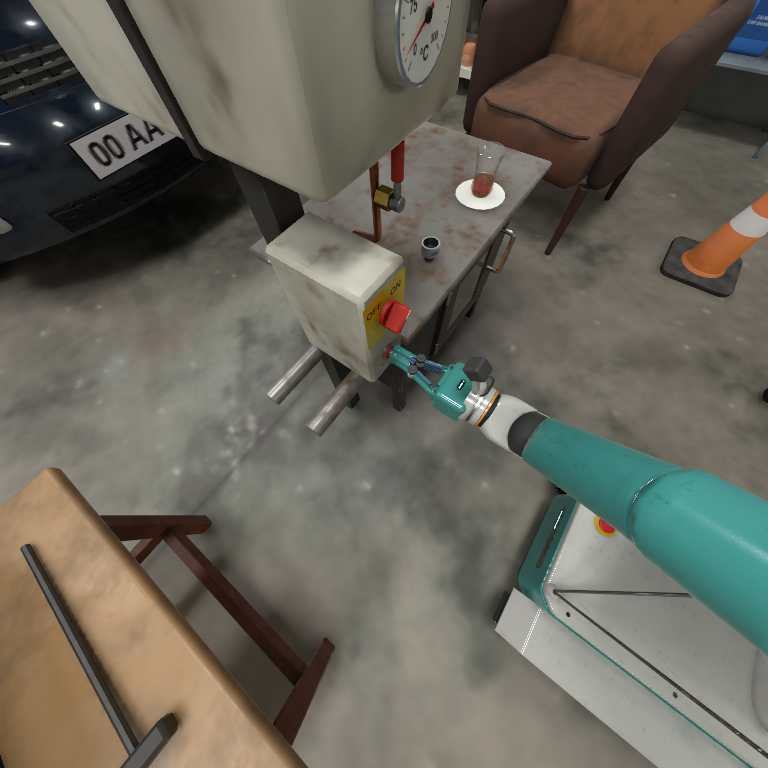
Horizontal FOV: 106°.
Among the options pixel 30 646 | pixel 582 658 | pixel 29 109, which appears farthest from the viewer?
pixel 29 109

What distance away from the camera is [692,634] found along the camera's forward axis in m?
0.571

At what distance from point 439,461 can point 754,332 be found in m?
1.339

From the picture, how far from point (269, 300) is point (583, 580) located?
54.33 inches

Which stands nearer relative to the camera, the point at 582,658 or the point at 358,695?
the point at 582,658

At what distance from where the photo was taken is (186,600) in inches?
31.72

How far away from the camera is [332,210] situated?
2.118 feet

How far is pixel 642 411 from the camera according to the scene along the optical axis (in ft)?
3.241

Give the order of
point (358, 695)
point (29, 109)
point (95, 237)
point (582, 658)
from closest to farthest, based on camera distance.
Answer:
1. point (582, 658)
2. point (358, 695)
3. point (29, 109)
4. point (95, 237)

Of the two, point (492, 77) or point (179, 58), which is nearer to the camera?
point (179, 58)

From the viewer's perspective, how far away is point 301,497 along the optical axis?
909mm

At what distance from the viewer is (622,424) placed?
3.186 ft

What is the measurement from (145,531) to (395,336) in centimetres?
72.7

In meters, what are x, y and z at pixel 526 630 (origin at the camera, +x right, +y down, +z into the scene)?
(0.318, 0.550, 0.637)

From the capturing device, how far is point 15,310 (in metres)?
1.281

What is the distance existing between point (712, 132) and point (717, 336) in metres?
1.546

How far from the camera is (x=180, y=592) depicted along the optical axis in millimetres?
814

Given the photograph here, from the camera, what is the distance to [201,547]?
0.860 metres

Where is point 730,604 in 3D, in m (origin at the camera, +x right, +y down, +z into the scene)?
(0.198, 0.126, 0.163)

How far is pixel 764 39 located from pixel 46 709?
3169 mm

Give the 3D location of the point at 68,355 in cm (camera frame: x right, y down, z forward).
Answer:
(-129.3, -11.7, 116.9)

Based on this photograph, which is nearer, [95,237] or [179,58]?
[179,58]

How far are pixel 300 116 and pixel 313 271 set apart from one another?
0.150 m
